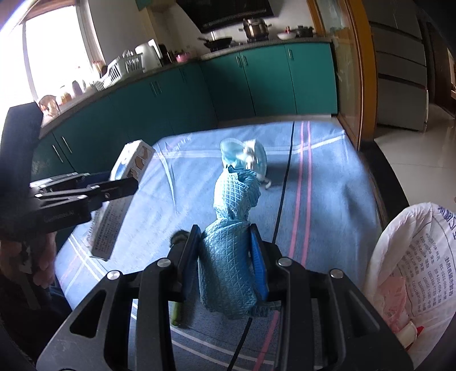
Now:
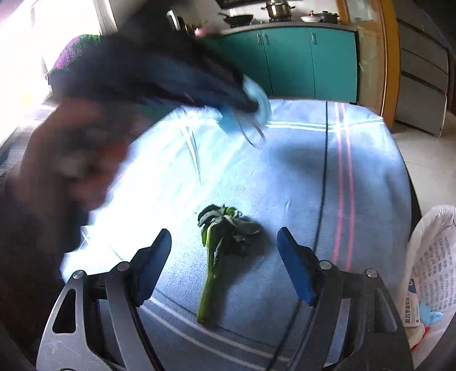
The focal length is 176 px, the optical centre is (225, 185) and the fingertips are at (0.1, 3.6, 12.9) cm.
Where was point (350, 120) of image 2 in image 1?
[314, 138]
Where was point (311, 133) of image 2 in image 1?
[276, 156]
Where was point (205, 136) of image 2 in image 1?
[182, 168]
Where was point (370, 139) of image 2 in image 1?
[332, 155]
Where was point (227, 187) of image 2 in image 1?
[197, 213]
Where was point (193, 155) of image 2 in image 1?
[171, 187]
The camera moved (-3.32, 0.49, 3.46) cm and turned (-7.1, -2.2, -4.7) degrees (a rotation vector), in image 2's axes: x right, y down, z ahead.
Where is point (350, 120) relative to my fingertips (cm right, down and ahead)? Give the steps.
Same point in image 1: (314, 138)
Lens distortion: too large to triangulate
Estimated depth ≈ 22.3 cm
Right of the camera ≈ 20.7 cm
Down from the camera ≈ -10.8 cm
From the fingertips = (right, down, depth) − fingertips = (20.7, -10.8, 22.3) − (0.1, 3.6, 12.9) = (20.6, -14.4, 9.4) cm
If I closed now, would that point be between the fingertips? no
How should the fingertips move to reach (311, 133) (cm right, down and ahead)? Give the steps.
Same point in image 1: (276, 156)
Lens distortion: too large to triangulate
Estimated depth ≈ 24.2 cm
Right of the camera ≈ 13.4 cm
Down from the camera ≈ -8.1 cm
From the fingertips = (right, down, depth) − fingertips = (13.4, -8.1, 24.2) − (0.1, 3.6, 12.9) = (13.3, -11.7, 11.3) cm
If I closed now, would that point be between the fingertips? no
